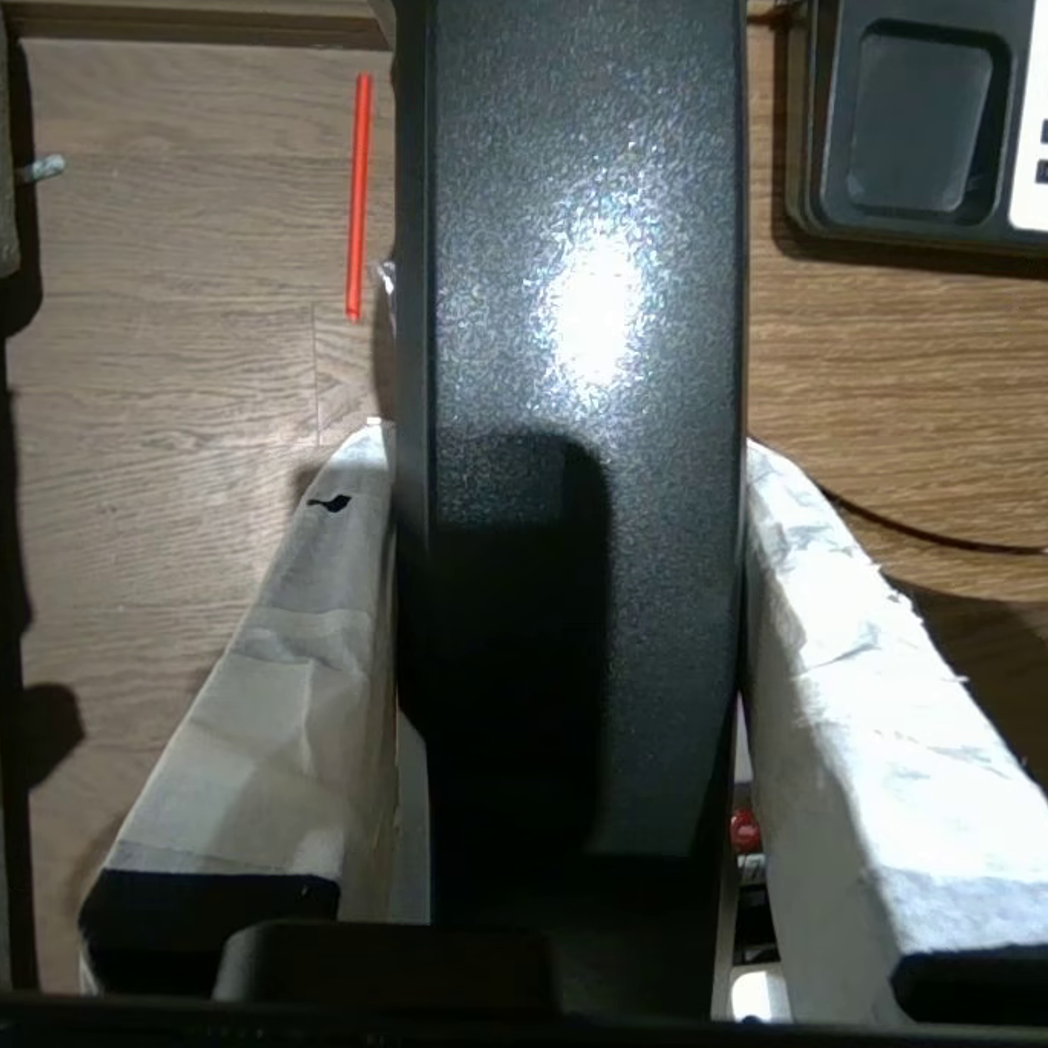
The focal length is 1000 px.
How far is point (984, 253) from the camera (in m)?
0.376
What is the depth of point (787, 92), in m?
0.354
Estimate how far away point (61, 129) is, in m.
0.892
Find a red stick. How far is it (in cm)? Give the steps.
Pixel: (360, 150)
Edge pixels: (352, 320), (364, 74)
Size in pixels = sqrt((364 - 352)^2 + (320 - 74)^2) = 246 px
Physical size: about 24.0 cm
Distance from the camera = focal length * physical size / size in pixels = 1000 * 24.0 / 246 = 97.6 cm
